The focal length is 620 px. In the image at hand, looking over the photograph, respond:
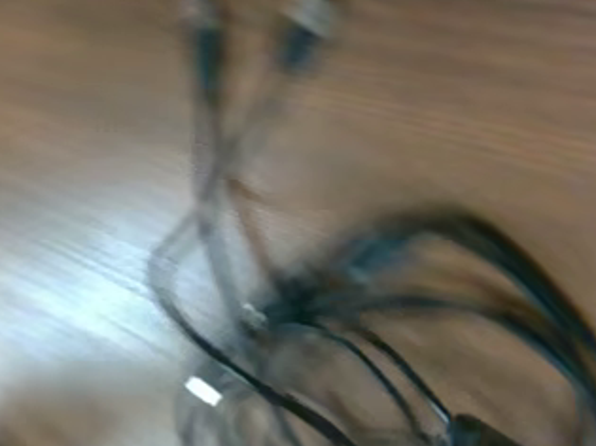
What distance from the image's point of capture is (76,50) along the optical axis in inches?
12.56

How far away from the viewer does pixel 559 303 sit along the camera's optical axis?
212mm

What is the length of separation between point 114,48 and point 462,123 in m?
0.180

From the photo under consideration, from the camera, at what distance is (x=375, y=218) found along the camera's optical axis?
0.241m

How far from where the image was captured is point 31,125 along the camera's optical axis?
1.143 ft

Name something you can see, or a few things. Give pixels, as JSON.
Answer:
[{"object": "cables", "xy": [362, 348]}]

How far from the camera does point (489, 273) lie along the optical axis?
0.222 m

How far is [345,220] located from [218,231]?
64 millimetres

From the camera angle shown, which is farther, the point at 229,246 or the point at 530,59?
the point at 229,246

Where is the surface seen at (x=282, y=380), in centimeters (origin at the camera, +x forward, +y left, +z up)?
(27.3, 0.7, -6.9)

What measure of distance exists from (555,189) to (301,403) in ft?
0.438

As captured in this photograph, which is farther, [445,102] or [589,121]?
[445,102]

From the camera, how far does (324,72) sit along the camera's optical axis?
0.245 metres

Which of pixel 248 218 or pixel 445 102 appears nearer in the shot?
pixel 445 102

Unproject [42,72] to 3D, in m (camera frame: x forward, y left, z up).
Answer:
(0.336, 0.147, 0.087)

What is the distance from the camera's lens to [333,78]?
9.58 inches

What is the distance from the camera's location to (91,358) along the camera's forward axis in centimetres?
34.2

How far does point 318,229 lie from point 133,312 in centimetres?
12.3
